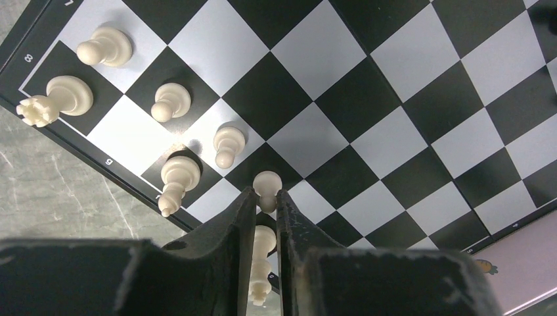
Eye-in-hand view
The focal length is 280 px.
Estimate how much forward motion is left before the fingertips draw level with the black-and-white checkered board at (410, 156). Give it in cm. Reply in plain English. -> Moving straight along its axis, the tool tip reaches the level of the black-and-white checkered board at (410, 156) after 2.1 centimetres.
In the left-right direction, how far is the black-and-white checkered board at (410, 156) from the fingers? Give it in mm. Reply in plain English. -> For the fingers to line up with the black-and-white checkered board at (410, 156), the hand should shift 80 millimetres to the right.
